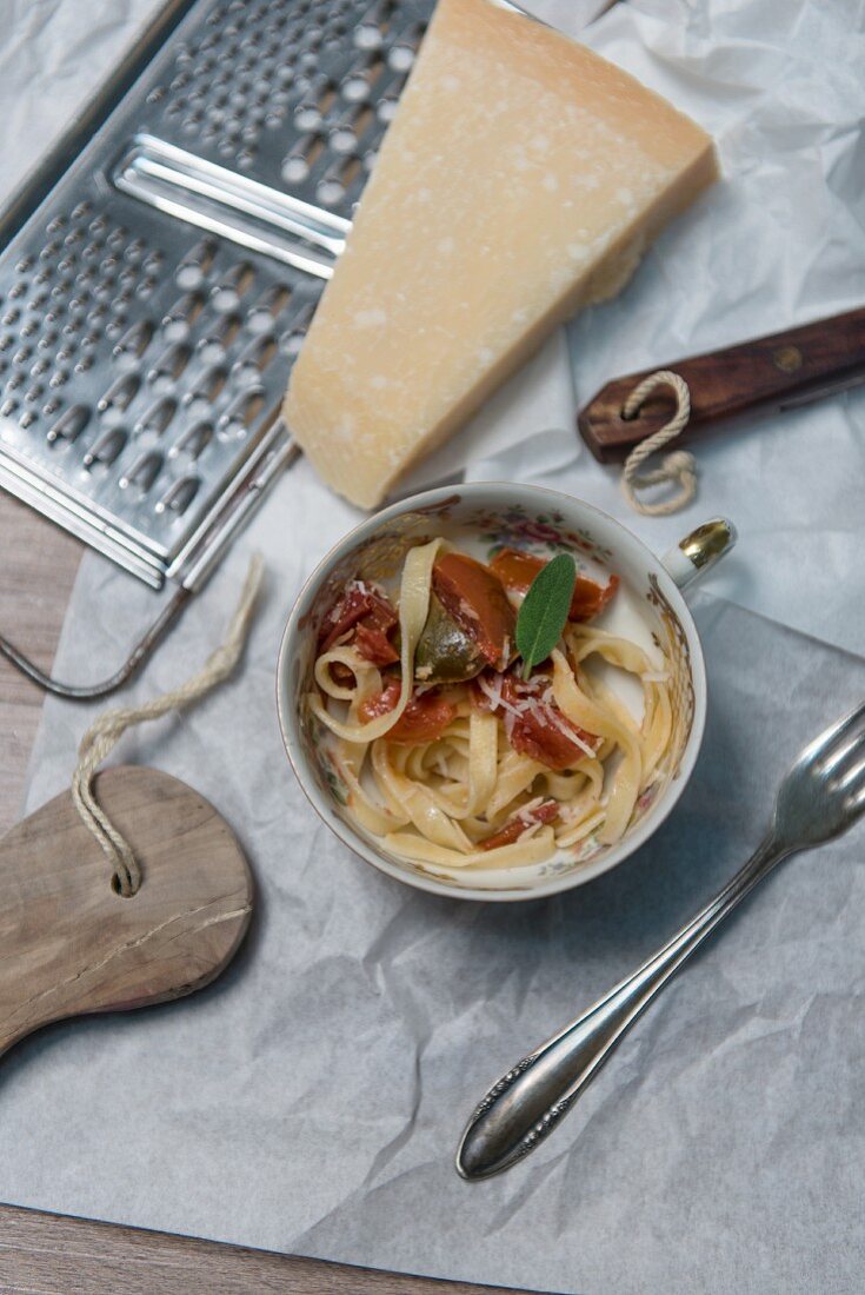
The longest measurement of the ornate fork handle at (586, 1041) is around 12 cm.
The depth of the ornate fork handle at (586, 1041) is 45 cm.
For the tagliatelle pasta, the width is 9 cm.
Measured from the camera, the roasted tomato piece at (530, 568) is 45 cm away.
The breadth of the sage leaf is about 1 cm.
